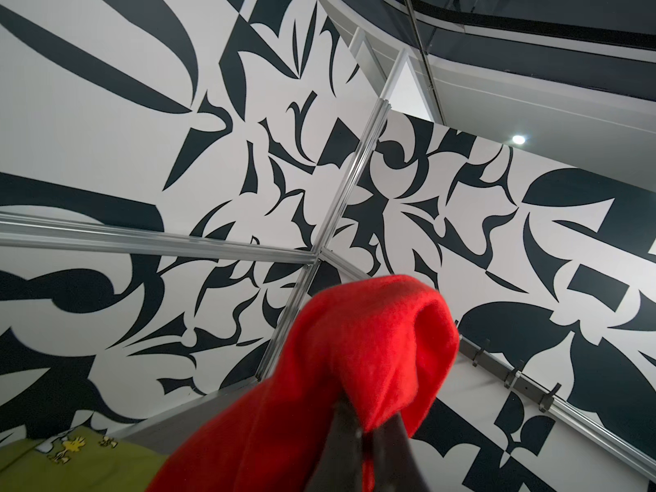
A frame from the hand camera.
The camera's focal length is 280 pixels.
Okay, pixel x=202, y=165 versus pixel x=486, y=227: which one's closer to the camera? Of the two, pixel x=202, y=165 and pixel x=486, y=227, the one nearest the camera is pixel x=202, y=165.
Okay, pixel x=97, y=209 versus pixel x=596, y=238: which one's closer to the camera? Of the two, pixel x=97, y=209 and pixel x=596, y=238, the one nearest the camera is pixel x=97, y=209.
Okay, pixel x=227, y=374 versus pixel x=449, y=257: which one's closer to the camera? Of the two, pixel x=227, y=374 and pixel x=449, y=257, the one nearest the camera is pixel x=449, y=257.
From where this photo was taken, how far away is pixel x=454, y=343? The camera is separated from pixel x=454, y=343 by 95mm.
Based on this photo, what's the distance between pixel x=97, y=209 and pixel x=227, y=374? Between pixel x=97, y=209 and pixel x=227, y=374, the distance is 598mm.
